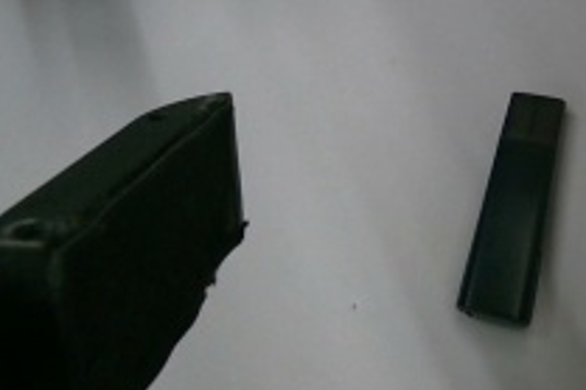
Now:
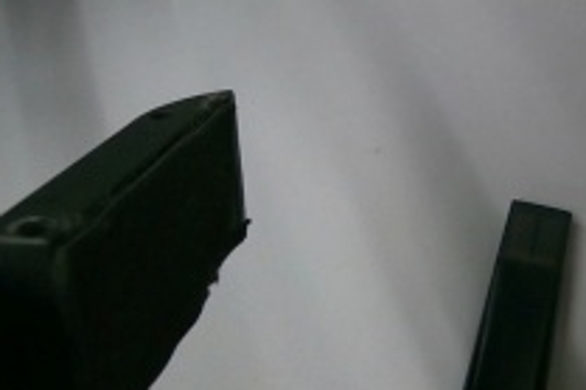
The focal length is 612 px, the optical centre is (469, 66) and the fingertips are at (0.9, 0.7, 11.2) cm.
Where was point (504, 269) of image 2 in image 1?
[502, 151]
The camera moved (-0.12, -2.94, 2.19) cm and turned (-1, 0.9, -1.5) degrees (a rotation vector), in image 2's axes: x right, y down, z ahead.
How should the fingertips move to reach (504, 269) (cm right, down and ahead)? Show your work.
Same point in image 1: (502, 151)
Lens distortion: small
With the camera's turn undone = (502, 151) rotated by (1, -0.9, 1.5) degrees = (490, 141)
Parallax in y = 141 - 269 = -128 px
Pixels from centre = 141 - 66 = 75 px
Depth = (focal length * move down - pixels from centre * move ahead) / parallax = (612 * (-2.94) - 75 * 2.19) / (-128) = (-1799.28 - 164.25) / (-128) = -1963.53 / (-128) = 15.3 cm
Right of the camera = (x - centre x) * depth / focal length = (504 - 469) * 15.3 / 612 = 0.9 cm
Down from the camera = (y - centre y) * depth / focal length = (269 - 66) * 15.3 / 612 = 5.1 cm
From the fingertips = (right, down, depth) - fingertips = (0.9, 5.1, 15.3) - (0.9, 0.7, 11.2) = (0.0, 4.4, 4.1) cm
Between the fingers? no
